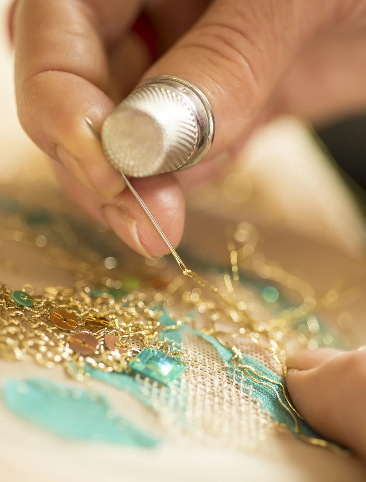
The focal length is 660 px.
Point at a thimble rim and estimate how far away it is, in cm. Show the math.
Location: (206, 108)
Edge pixels: (169, 75), (207, 151)
Size in pixels = √((207 - 169)² + (151 - 75)²) = 85 px
Real size ≈ 1.6 cm
Depth = focal length × real size / size in pixels = 660 × 1.6 / 85 = 12.4 cm
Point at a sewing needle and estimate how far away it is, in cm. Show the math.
Location: (144, 208)
Edge pixels: (86, 117), (186, 272)
Size in pixels = √((186 - 86)² + (272 - 117)²) = 184 px
Real size ≈ 3.6 cm
Depth = focal length × real size / size in pixels = 660 × 3.6 / 184 = 12.9 cm
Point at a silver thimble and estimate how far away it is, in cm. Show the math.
Location: (158, 128)
Edge pixels: (106, 155), (207, 103)
Size in pixels = √((207 - 106)² + (155 - 103)²) = 114 px
Real size ≈ 2.0 cm
Depth = focal length × real size / size in pixels = 660 × 2.0 / 114 = 11.6 cm
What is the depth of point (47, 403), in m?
0.101
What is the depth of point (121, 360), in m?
0.114
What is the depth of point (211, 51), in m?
0.132
